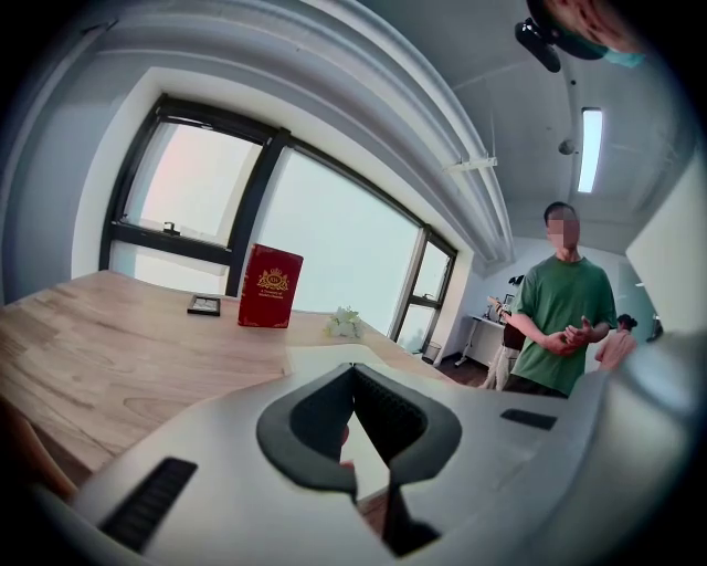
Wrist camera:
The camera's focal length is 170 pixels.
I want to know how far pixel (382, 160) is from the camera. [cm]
98.8 centimetres
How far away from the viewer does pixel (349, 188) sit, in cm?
126.7 centimetres
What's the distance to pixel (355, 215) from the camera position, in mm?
1350 millimetres
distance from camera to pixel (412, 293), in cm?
189.3 centimetres
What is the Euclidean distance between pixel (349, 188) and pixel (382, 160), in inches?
14.4 inches
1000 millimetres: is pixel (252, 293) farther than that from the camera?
nope
